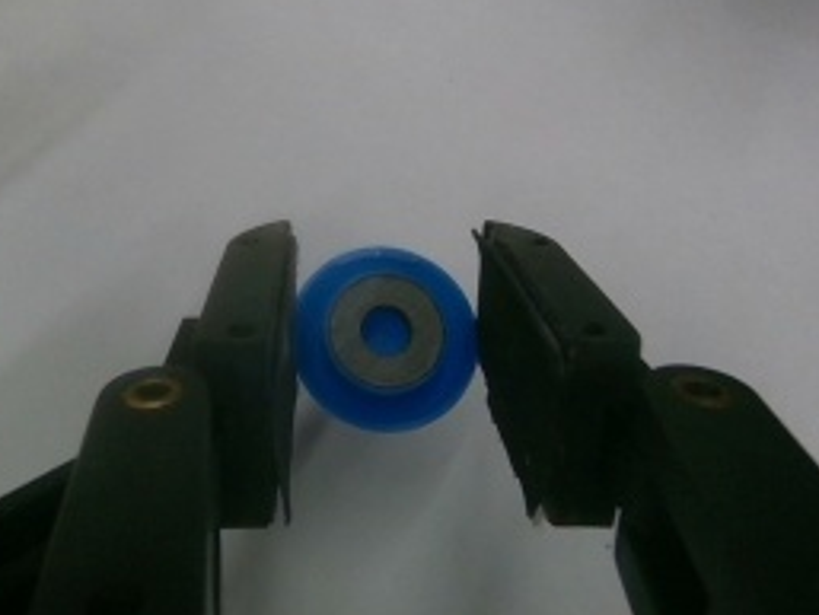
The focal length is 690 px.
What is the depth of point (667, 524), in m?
0.064
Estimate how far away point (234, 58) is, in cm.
17.6
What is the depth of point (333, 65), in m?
0.181
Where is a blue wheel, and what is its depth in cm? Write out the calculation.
Position in the image: (384, 310)
Edges: (385, 250), (385, 428)
Apparent size = 428 - 250 = 178 px
Actual size ~ 2.4 cm
Depth = focal length * actual size / apparent size = 690 * 2.4 / 178 = 9.3 cm
